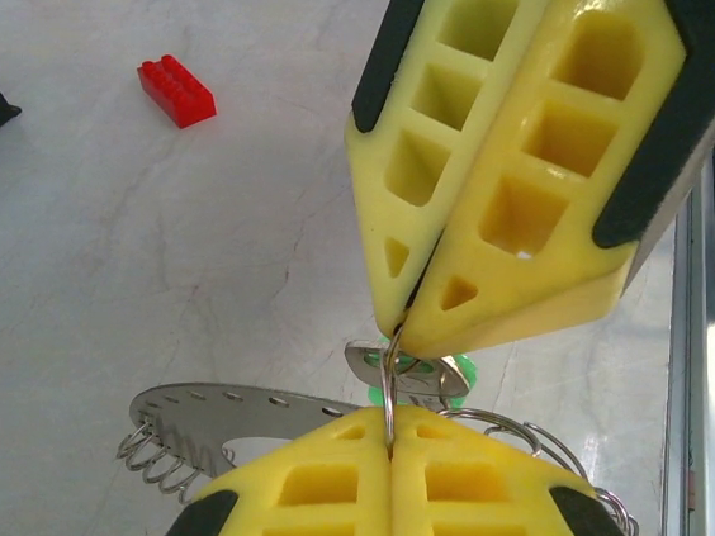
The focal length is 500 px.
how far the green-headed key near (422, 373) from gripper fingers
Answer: 2.2 centimeters.
